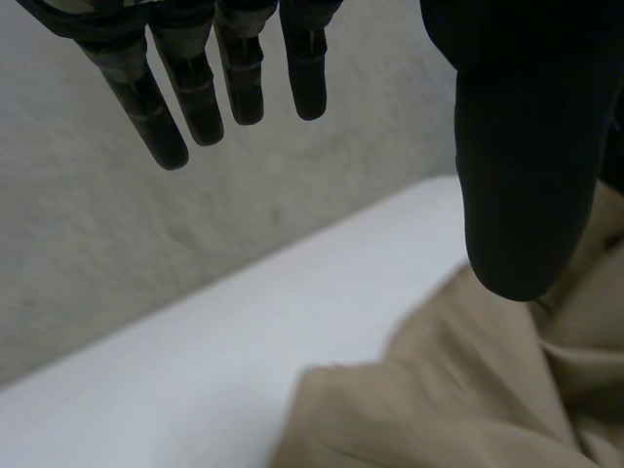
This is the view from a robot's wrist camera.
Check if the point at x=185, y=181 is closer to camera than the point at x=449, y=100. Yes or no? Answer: Yes
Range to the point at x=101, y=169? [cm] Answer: Approx. 58.6 centimetres
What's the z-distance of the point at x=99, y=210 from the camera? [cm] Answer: Approx. 59.0 centimetres
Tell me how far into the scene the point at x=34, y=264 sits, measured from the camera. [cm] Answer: Approx. 55.2 centimetres
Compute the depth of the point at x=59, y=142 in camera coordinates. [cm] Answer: Approx. 55.4 centimetres
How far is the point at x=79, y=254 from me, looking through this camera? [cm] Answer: Approx. 58.2 centimetres
